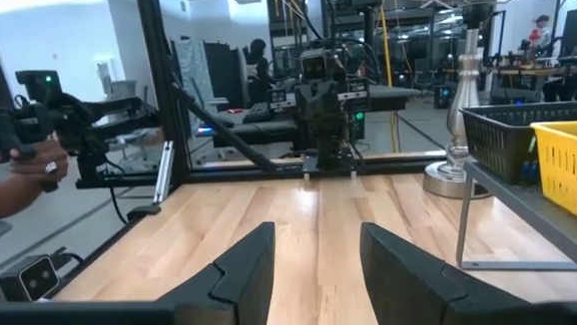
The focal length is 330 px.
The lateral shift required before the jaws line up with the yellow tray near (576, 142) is 0.169m to the right.
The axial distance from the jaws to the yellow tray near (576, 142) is 0.103m.
